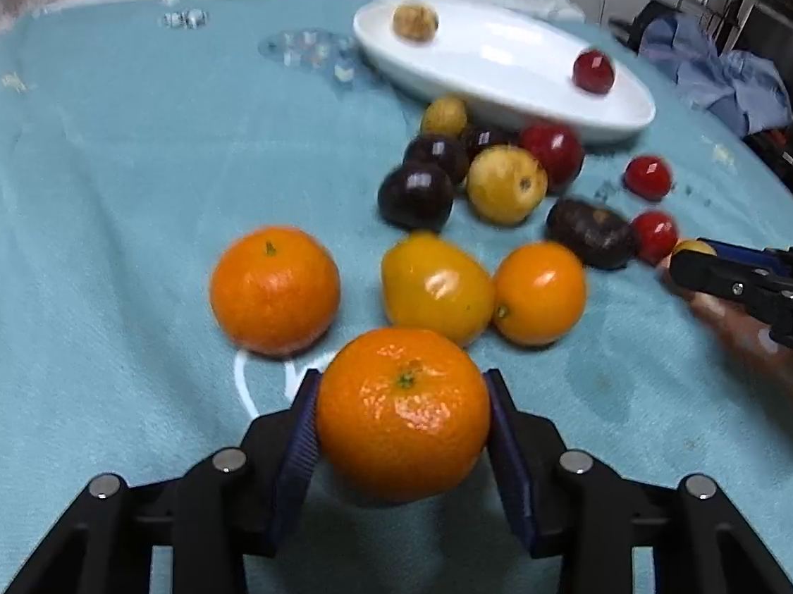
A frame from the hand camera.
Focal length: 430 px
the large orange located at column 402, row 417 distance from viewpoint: 9.2 cm
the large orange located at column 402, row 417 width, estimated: 4.1 cm
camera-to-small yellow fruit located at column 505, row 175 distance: 19.0 cm
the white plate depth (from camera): 35.7 cm
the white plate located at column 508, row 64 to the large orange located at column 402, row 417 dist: 35.7 cm
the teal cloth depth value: 11.8 cm
